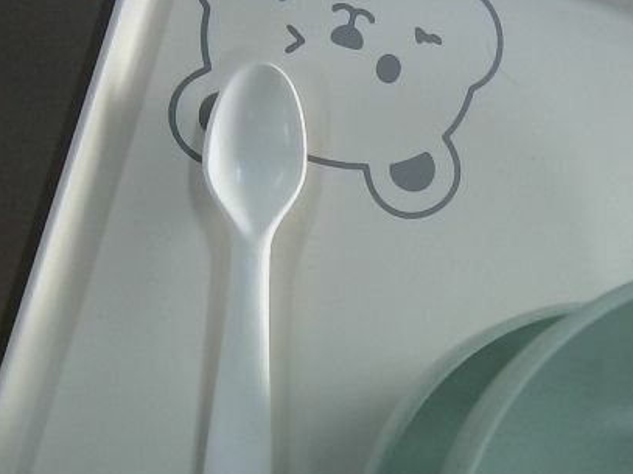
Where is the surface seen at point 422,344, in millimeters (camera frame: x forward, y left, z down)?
(248, -36, 37)

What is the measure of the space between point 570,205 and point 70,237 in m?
0.171

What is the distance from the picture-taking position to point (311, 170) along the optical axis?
246 mm

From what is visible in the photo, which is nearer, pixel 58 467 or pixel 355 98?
pixel 58 467

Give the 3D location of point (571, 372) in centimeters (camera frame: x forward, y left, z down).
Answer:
(19.6, -7.0, 3.7)

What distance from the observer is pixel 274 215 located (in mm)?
234

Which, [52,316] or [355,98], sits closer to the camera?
[52,316]

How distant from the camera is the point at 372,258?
247mm

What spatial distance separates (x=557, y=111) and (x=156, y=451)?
0.593 feet

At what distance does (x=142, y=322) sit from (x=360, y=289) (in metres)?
0.071

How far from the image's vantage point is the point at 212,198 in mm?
240

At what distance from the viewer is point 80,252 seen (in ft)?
0.755

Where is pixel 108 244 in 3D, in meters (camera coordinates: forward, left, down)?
(0.234, 0.065, 0.002)

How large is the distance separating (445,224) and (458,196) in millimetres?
11

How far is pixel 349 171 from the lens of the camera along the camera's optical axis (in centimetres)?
24.8

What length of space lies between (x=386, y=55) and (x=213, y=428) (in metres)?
0.137

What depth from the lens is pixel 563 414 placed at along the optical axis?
19.9cm

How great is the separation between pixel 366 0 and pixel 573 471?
0.547 ft

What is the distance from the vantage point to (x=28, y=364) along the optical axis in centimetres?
22.4

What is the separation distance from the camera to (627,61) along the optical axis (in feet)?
0.873
